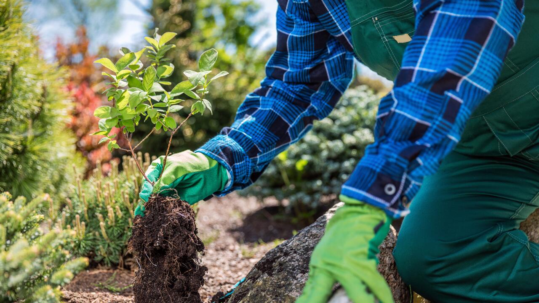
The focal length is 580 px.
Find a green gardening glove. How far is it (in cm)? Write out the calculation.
Position in the image: (184, 178)
Opposite edges: (142, 186), (225, 170)
Span in the image = √((225 - 142)² + (186 - 170)²) = 85 px
Real span ≈ 15.6 cm
Distance from the camera = focal length × real span / span in the image = 580 × 15.6 / 85 = 106.4 cm
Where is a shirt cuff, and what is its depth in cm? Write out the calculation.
Position in the image: (381, 185)
Opposite edges: (352, 172), (411, 198)
Span in the image = √((411 - 352)² + (198 - 172)²) = 64 px
Real span ≈ 8.9 cm
Distance from the camera = focal length × real span / span in the image = 580 × 8.9 / 64 = 80.7 cm
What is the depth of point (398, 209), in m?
0.804
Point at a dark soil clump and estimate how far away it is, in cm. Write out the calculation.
Position in the image: (167, 253)
Opposite edges: (164, 197), (169, 302)
Span in the image = √((169 - 164)² + (302 - 197)²) = 105 px
Real span ≈ 18.5 cm
Distance from the camera = focal length × real span / span in the image = 580 × 18.5 / 105 = 102.2 cm
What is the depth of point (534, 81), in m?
1.017
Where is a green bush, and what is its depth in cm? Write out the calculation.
Position in the image: (322, 155)
Opposite edges: (260, 198), (377, 99)
Span in the image = √((377 - 260)² + (198 - 99)²) = 153 px
Real span ≈ 49.6 cm
Distance from the camera = focal length × real span / span in the image = 580 × 49.6 / 153 = 188.0 cm
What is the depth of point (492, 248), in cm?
106.6
